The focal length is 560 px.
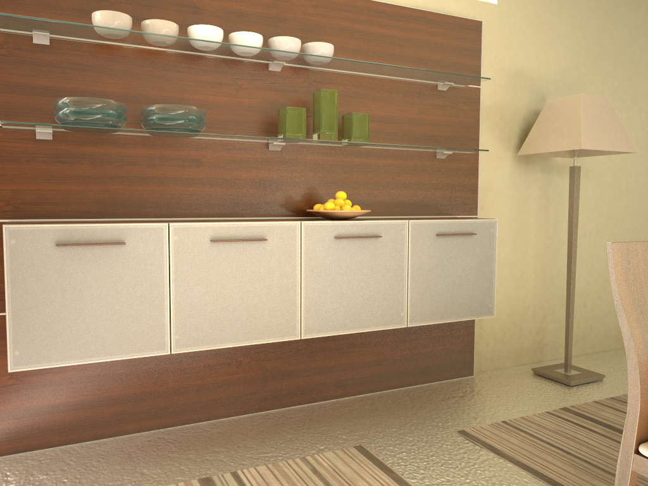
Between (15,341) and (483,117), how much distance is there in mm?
2889

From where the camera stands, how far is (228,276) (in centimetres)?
252

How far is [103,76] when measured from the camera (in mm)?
2550

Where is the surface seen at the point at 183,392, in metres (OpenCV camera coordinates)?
(-0.71, 0.75, 2.81)

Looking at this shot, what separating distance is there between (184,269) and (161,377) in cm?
67

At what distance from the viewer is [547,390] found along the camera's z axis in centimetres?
339

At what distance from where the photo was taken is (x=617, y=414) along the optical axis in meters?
3.00

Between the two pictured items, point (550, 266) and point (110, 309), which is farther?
point (550, 266)

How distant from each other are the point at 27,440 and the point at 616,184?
13.5 ft

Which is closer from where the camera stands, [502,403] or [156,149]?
[156,149]

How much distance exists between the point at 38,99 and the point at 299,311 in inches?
58.7

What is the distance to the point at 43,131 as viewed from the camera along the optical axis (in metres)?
2.40

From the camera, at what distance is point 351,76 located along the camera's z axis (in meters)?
3.11

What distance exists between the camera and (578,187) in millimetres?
3553

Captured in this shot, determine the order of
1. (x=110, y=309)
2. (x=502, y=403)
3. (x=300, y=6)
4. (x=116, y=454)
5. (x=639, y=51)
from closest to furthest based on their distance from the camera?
1. (x=110, y=309)
2. (x=116, y=454)
3. (x=300, y=6)
4. (x=502, y=403)
5. (x=639, y=51)

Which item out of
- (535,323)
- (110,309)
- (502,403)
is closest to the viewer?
(110,309)

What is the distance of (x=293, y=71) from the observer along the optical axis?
296 cm

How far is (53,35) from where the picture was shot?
2.41 metres

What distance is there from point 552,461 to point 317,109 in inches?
77.3

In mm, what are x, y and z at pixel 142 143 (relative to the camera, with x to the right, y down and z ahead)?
(-857, -469, 2643)

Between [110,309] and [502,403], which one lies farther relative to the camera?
[502,403]

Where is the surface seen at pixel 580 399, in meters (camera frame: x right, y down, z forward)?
(1.48, 0.90, 3.23)

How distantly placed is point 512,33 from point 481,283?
1700 mm
